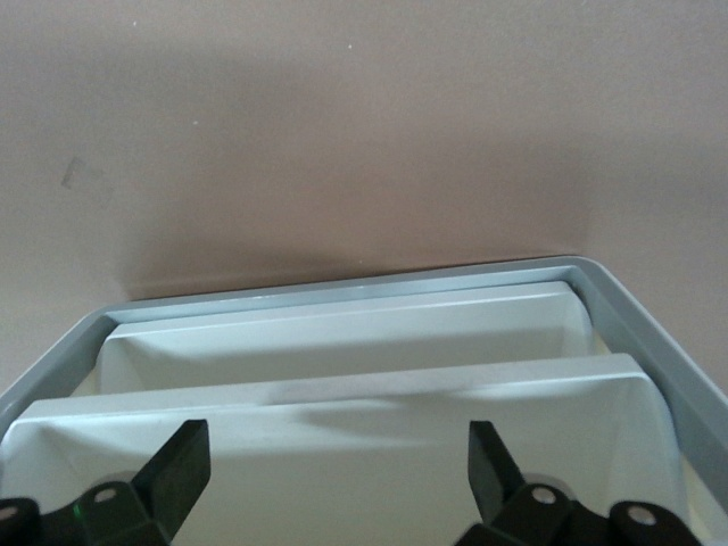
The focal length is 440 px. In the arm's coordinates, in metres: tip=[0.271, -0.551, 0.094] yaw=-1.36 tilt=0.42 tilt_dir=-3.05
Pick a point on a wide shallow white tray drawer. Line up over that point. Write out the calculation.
Wide shallow white tray drawer: pixel (342, 388)
Spot straight below the gripper: (342, 424)
Offset right in the picture: about 0.000 m
Offset up in the picture: about 0.014 m
Picture right, in the arm's axes = (cos(yaw), sin(yaw)) = (cos(-1.36), sin(-1.36)) = (0.209, -0.978)
Picture up, in the arm's axes = (-sin(yaw), cos(yaw)) = (0.978, 0.209)
Move = offset right * picture right + offset up * picture up = 0.000 * (0.209, -0.978) + 0.014 * (0.978, 0.209) = (0.014, 0.003) m
New position = tip + move = (0.271, -0.551) + (0.014, 0.003) = (0.285, -0.548) m
Length of the move = sqrt(0.014^2 + 0.003^2) = 0.014 m
Lined up to begin with (within 0.02 m)? 0.014 < 0.02, so yes
